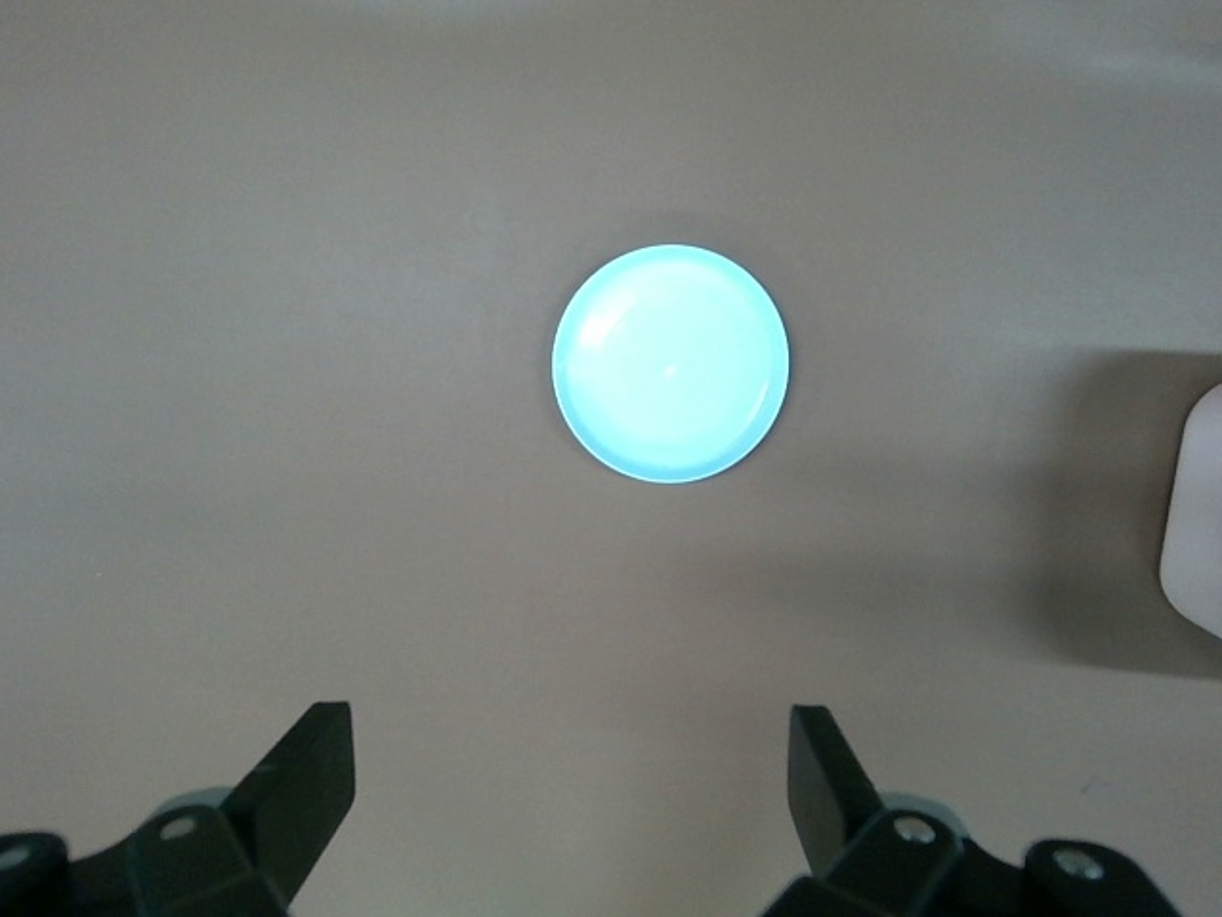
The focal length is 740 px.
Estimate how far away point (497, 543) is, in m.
0.629
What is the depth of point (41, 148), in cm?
61.7
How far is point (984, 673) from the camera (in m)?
0.611
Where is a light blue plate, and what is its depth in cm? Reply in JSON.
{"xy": [673, 348], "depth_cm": 59.3}
